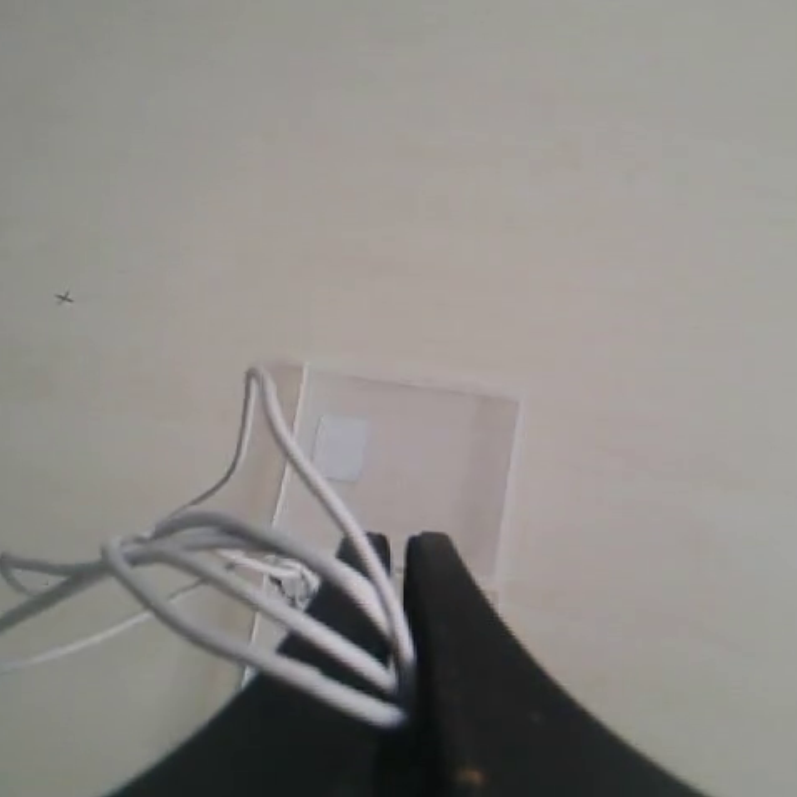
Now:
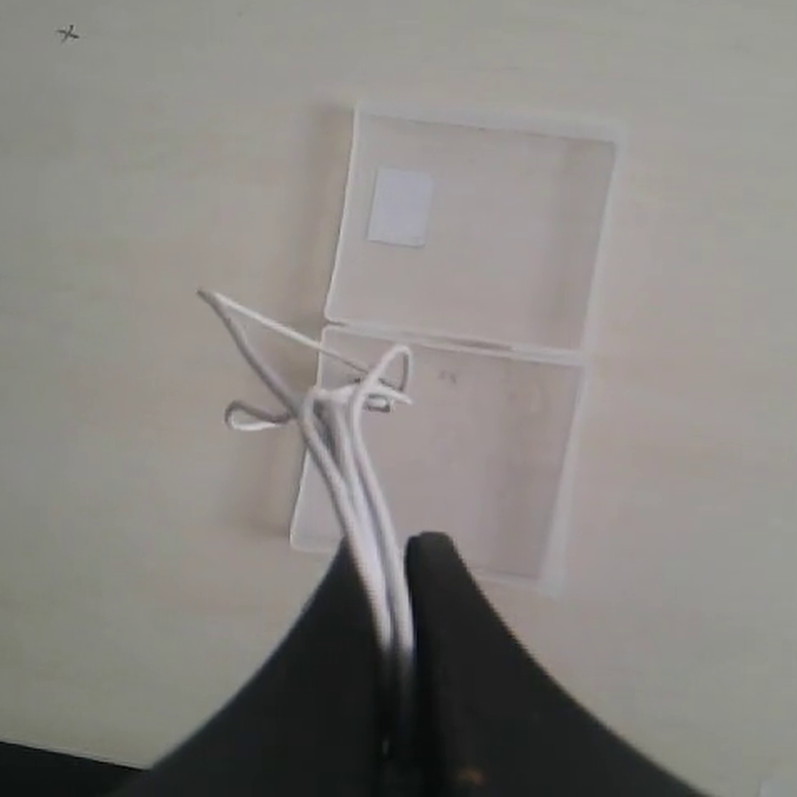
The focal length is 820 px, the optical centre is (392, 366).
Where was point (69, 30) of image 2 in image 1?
[65, 296]
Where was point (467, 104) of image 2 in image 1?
[397, 365]
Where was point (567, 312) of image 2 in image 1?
[482, 543]
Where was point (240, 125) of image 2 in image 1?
[206, 376]
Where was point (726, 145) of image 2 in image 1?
[608, 406]
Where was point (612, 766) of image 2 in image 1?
on the gripper
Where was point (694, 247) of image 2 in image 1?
[587, 489]
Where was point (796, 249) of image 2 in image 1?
[670, 493]
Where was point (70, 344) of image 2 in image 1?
[32, 566]
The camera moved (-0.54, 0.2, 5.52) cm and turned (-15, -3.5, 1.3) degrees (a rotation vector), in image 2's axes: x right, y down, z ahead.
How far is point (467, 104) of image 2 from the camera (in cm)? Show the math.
Match in image 1: (397, 365)
Lens distortion: small
Corrected for the turn = (397, 365) rotated by (15, 3.5, -1.3) degrees = (446, 144)
Shift in y = 144 - 104 = 40 px
Pixels from centre = 144 - 366 = -222 px
Depth = (focal length * move down - pixels from centre * move ahead) / shift = (820 * 0.2 - (-222) * 5.52) / 40 = (164 - (-1225.44)) / 40 = 1389.44 / 40 = 34.7 cm
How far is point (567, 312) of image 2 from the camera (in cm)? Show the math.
Match in image 1: (482, 543)
Lens distortion: small
Corrected for the turn = (482, 543) rotated by (15, 3.5, -1.3) degrees = (532, 324)
Shift in x = 532 - 567 = -35 px
Pixels from centre = 532 - 392 = 140 px
Depth = (focal length * move right - pixels from centre * move ahead) / shift = (820 * (-0.54) - 140 * 5.52) / (-35) = (-442.8 - 772.8) / (-35) = -1215.6 / (-35) = 34.7 cm
